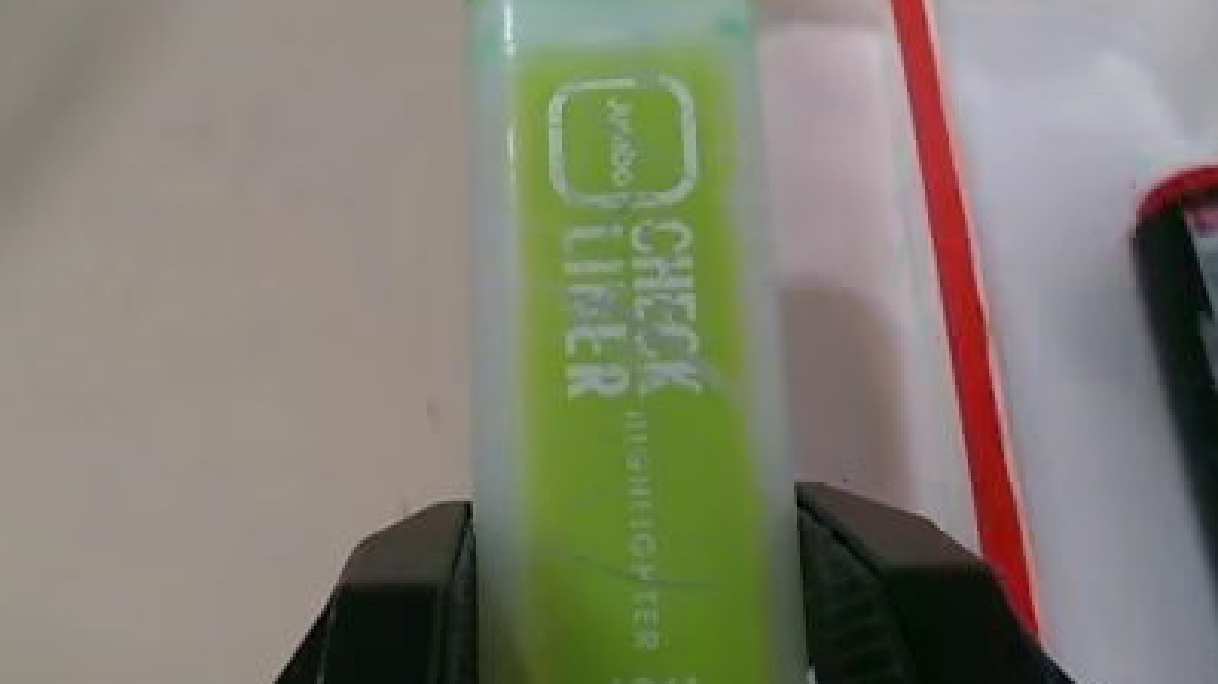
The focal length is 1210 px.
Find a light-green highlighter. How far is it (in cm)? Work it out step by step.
Location: (627, 312)
Edge pixels: (477, 334), (773, 329)
Span in the image = sqrt((773 - 477)^2 + (334 - 329)^2) = 296 px
Actual span ≈ 2.3 cm
Depth = focal length * actual span / span in the image = 1210 * 2.3 / 296 = 9.4 cm
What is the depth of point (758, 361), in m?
0.091
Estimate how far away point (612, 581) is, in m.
0.087
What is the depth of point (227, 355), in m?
0.163
